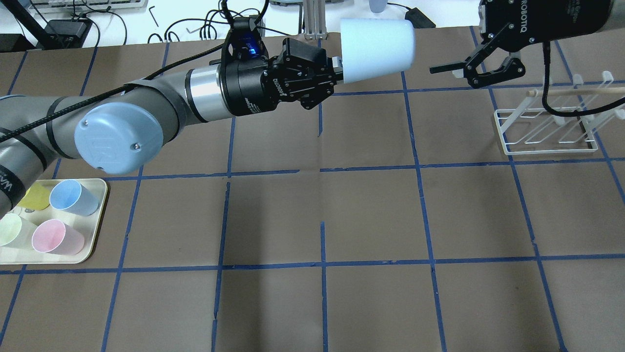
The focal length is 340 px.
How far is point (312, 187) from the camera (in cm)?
86.6
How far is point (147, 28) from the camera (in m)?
1.240
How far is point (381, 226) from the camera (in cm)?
81.3
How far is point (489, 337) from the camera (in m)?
0.709
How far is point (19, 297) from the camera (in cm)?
79.6
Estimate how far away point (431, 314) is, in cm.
73.2
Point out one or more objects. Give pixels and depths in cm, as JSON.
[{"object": "cream white plastic cup", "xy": [16, 231], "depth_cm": 78.2}, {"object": "pink plastic cup", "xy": [49, 235], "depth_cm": 80.4}, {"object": "black monitor stand", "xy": [9, 42], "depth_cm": 117.0}, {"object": "aluminium frame post", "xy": [314, 23], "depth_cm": 100.5}, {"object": "blue cup top of tray", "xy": [67, 194], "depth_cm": 84.6}, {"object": "blue cup on desk", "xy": [375, 6], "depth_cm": 118.7}]
